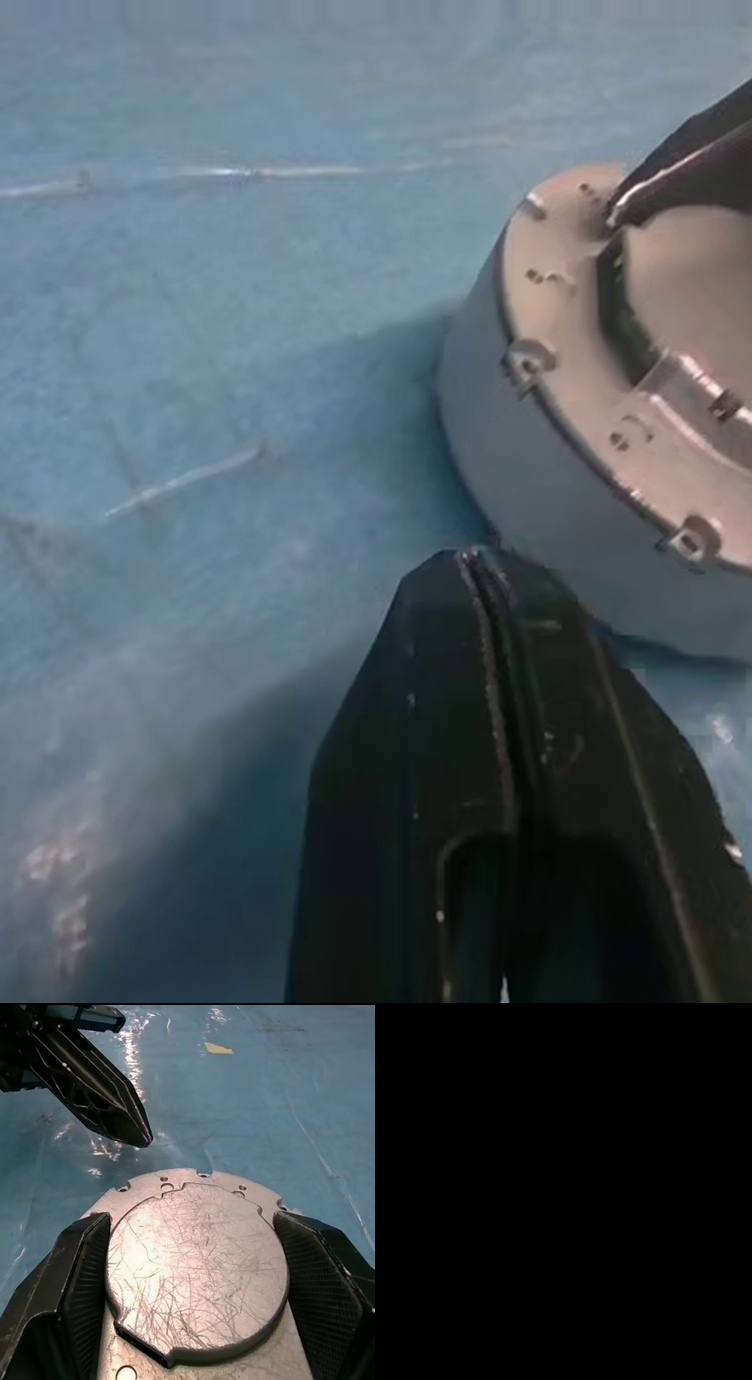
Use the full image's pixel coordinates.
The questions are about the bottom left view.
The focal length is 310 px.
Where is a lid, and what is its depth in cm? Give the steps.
Position in the image: (196, 1266)
Opposite edges: (108, 1296), (282, 1249)
Size in pixels = √((282 − 108)² + (1296 − 1249)²) = 180 px
True size ≈ 4.9 cm
Distance = focal length × true size / size in pixels = 310 × 4.9 / 180 = 8.4 cm
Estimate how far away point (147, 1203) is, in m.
0.102
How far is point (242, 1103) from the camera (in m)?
0.213
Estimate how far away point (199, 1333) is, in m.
0.070
